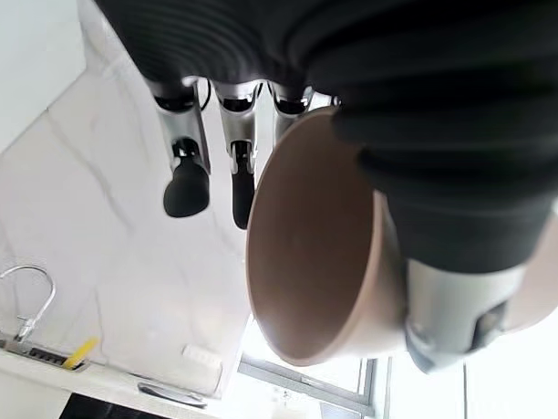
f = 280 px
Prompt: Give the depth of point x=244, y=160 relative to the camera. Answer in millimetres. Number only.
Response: 144

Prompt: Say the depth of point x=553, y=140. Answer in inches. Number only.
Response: 2

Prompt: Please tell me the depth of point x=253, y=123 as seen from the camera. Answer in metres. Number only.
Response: 0.14

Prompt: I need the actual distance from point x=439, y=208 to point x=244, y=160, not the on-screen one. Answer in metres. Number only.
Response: 0.11

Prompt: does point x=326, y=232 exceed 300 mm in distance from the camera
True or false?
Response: false

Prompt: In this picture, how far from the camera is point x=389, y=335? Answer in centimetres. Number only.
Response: 8

